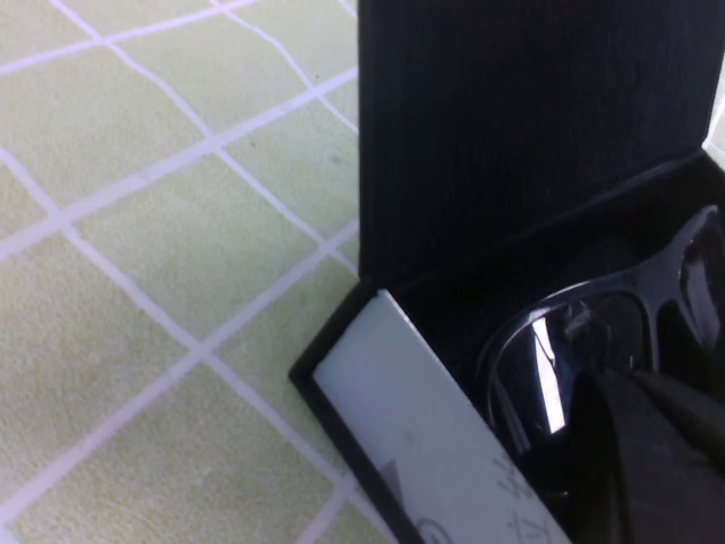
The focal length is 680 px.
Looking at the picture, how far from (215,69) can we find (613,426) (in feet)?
0.478

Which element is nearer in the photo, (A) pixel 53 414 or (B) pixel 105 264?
(A) pixel 53 414

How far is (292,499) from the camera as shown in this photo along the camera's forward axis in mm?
127

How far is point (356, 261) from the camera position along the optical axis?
17.1 centimetres

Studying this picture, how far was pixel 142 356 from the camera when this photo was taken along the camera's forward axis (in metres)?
0.130

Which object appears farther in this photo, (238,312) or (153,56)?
(153,56)

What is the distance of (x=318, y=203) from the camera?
17.7cm

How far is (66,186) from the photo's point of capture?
0.475 ft

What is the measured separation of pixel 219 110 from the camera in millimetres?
180

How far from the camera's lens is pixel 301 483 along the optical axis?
0.426 feet

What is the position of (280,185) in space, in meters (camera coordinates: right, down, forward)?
(-0.020, -0.025, 0.174)

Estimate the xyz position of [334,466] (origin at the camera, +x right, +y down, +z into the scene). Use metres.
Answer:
(-0.005, 0.036, 0.135)

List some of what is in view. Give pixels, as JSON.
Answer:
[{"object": "glasses", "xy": [589, 353]}]

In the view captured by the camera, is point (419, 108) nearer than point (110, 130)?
Yes

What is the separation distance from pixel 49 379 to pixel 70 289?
1.9cm

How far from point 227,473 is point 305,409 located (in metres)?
0.021

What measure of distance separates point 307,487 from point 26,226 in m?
0.075

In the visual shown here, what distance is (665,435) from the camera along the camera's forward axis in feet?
0.289
